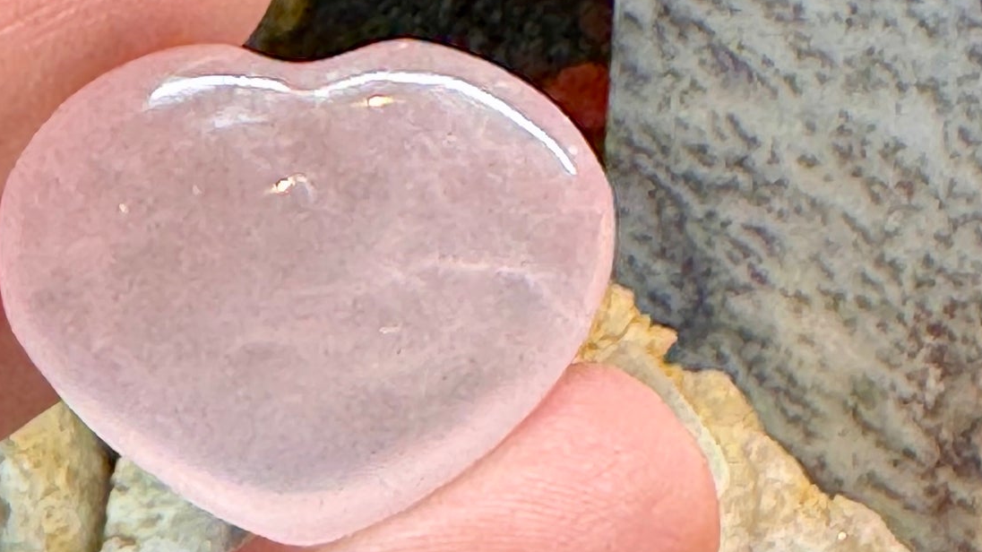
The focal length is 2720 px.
Could you tell me the width of the pink rose quartz heart? (in cm) Just the number. 3.0
How far does the camera sit from the pink rose quartz heart? (in cm) Just the number. 13.4
